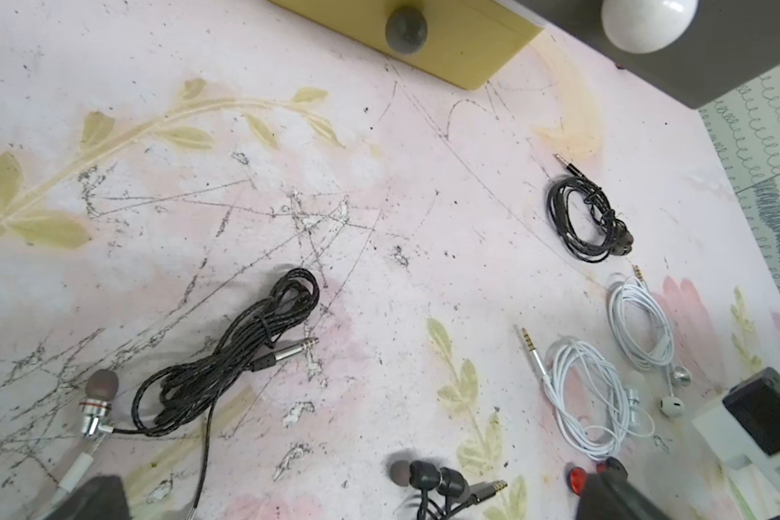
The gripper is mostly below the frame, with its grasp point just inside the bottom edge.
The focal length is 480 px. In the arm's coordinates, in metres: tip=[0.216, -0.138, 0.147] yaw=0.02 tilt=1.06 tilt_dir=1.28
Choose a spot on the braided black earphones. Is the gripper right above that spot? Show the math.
Braided black earphones: pixel (240, 348)
Spot straight below the gripper: (195, 510)
Error right in the picture ≈ 0.006 m
Error up in the picture ≈ 0.059 m
Picture right, in the arm's axes = (cos(yaw), sin(yaw)) = (cos(0.02), sin(0.02)) = (1.000, 0.020)
Picture up, in the arm's axes = (-sin(yaw), cos(yaw)) = (-0.020, 1.000)
Move = error right × picture right + error up × picture up = 0.006 × (1.000, 0.020) + 0.059 × (-0.020, 1.000) = (0.005, 0.059) m
Goal = tip + move = (0.216, -0.138) + (0.005, 0.059) = (0.221, -0.079) m
Length of the move = √(0.005² + 0.059²) = 0.059 m
Lined up (within 0.02 m)? 0.059 ≥ 0.02, so no
